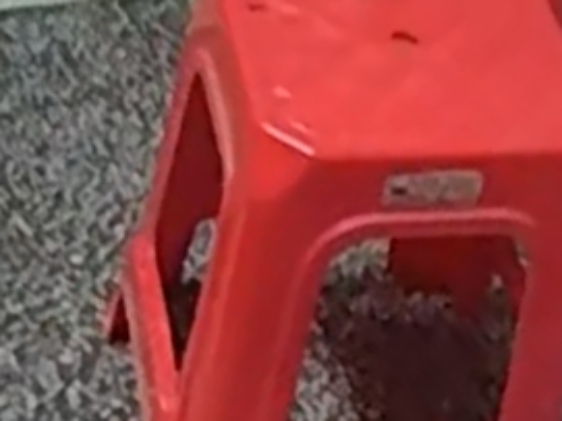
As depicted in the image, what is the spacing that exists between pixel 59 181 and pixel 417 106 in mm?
715

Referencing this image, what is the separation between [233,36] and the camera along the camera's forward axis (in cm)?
110.7

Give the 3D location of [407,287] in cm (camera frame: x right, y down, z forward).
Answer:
(13.3, 8.1, 155.8)

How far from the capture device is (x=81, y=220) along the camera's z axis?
1650 millimetres

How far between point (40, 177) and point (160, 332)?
372 millimetres

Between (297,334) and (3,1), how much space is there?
0.888 meters

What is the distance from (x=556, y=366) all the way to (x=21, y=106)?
820 millimetres

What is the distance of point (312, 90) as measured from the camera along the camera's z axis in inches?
41.74

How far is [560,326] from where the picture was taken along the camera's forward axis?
1.195 meters

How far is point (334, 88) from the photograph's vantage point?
1069mm

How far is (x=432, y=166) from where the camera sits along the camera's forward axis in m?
1.060

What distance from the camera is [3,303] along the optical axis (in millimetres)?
1569

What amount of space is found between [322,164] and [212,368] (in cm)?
22.0

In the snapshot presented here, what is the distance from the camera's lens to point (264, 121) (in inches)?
41.77

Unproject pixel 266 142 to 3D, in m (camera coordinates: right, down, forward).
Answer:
(-0.010, -0.049, 1.066)

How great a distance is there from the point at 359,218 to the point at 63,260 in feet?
2.018

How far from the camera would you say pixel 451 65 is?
3.698ft

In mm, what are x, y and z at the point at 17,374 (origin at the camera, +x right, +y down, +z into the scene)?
(-266, 166, 1492)
